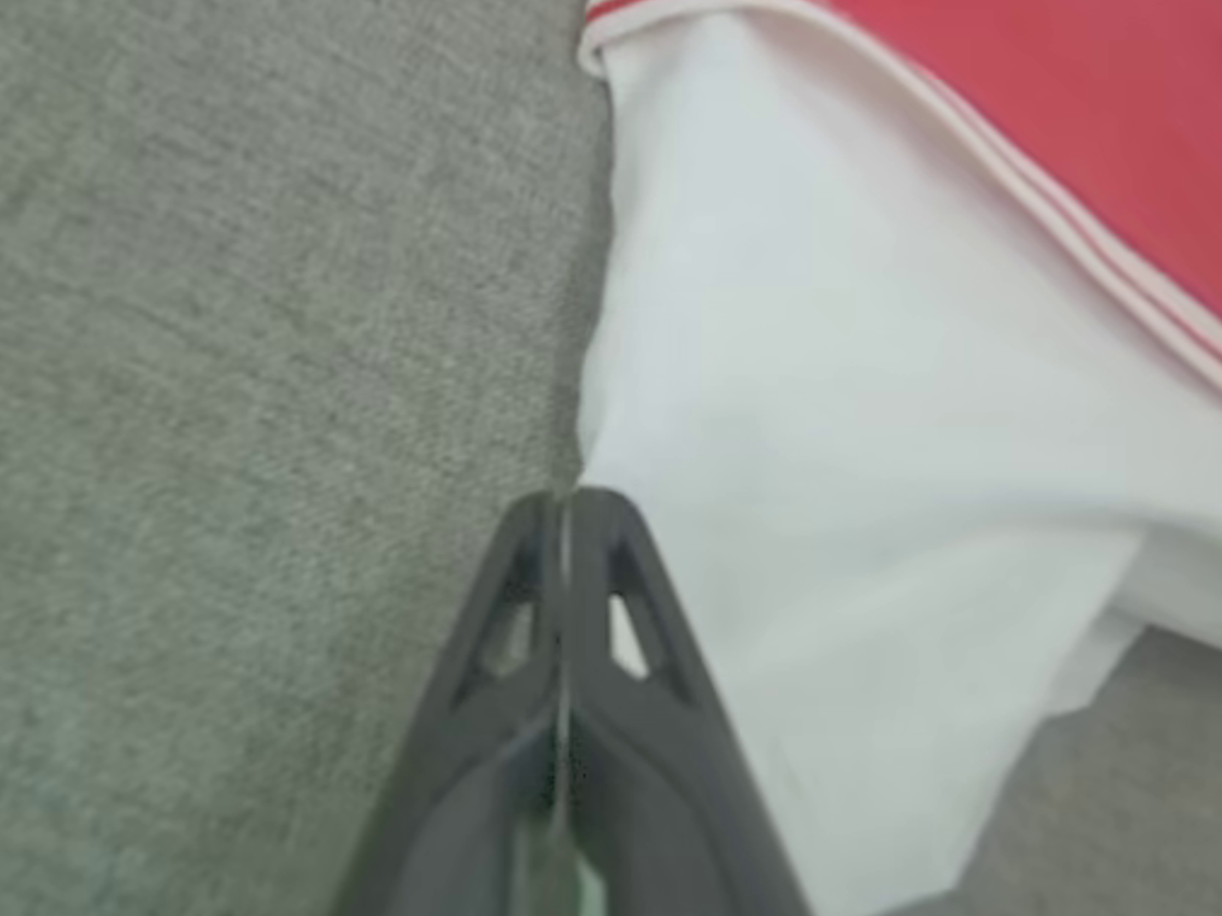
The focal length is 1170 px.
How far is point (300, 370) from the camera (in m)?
0.12
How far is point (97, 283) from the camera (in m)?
0.11
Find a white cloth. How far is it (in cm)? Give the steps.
Position in the image: (948, 490)
Edge pixels: (704, 14), (1075, 707)
Apparent size = √((1075 - 704)² + (707 - 14)²) = 786 px
True size ≈ 10.3 cm
Depth = focal length · true size / apparent size = 1170 · 10.3 / 786 = 15.3 cm
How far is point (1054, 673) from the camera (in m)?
0.14
